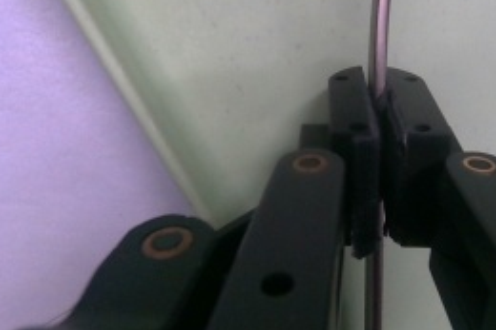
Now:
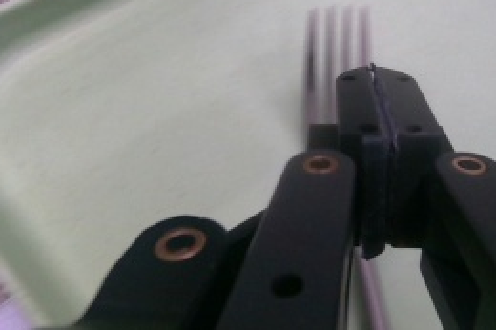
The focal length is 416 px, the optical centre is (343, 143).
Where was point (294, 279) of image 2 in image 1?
on the gripper
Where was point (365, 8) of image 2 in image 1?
out of view
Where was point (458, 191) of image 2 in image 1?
on the gripper
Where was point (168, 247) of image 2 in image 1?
on the gripper
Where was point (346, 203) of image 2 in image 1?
on the gripper
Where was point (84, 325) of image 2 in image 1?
on the gripper
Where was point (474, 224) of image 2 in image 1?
on the gripper
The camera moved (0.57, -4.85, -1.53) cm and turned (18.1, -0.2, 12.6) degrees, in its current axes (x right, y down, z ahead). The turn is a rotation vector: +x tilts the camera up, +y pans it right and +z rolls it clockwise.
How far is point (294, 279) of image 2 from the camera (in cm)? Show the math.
In image 1: it moves with the camera, so can't triangulate
Estimated depth: about 5.5 cm
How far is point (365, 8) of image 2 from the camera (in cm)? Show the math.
In image 1: out of view, so can't triangulate
Estimated depth: about 15.5 cm
